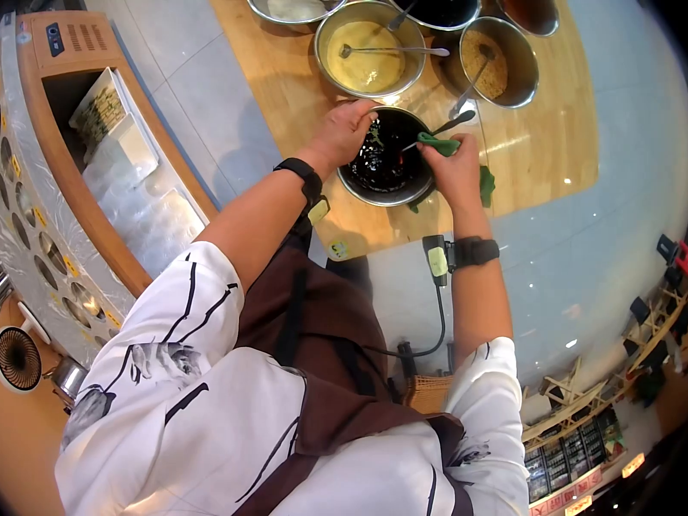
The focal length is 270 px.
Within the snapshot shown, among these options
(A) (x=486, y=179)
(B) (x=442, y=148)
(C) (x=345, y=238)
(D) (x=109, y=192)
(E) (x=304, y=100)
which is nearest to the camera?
(B) (x=442, y=148)

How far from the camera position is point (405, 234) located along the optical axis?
555mm

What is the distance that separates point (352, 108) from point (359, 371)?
0.372 meters

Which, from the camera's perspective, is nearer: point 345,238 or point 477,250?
point 477,250

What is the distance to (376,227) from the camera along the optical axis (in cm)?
54.7

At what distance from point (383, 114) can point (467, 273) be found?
0.300 meters

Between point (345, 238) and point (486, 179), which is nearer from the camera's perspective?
point (486, 179)

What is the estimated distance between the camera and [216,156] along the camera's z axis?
0.954 m

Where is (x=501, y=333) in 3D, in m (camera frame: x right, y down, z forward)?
(0.195, 0.094, 0.276)

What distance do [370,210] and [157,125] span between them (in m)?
0.943

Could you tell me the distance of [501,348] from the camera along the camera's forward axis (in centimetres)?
26.1

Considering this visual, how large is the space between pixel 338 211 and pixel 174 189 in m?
0.687

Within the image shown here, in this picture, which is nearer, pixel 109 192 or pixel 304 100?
pixel 304 100

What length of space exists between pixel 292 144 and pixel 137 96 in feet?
2.947

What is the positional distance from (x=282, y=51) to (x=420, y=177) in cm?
33.2

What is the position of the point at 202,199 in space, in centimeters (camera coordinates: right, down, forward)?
(-55.5, -23.0, 92.1)

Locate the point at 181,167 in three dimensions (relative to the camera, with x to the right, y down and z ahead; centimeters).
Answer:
(-63.8, -35.6, 85.7)

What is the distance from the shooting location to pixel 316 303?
507mm

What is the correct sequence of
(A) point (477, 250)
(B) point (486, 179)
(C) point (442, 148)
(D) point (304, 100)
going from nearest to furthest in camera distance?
(A) point (477, 250), (C) point (442, 148), (D) point (304, 100), (B) point (486, 179)

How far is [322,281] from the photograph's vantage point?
622mm

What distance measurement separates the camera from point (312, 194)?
1.069ft

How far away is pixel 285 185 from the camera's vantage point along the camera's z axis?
29.5 centimetres

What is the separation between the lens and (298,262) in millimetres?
630
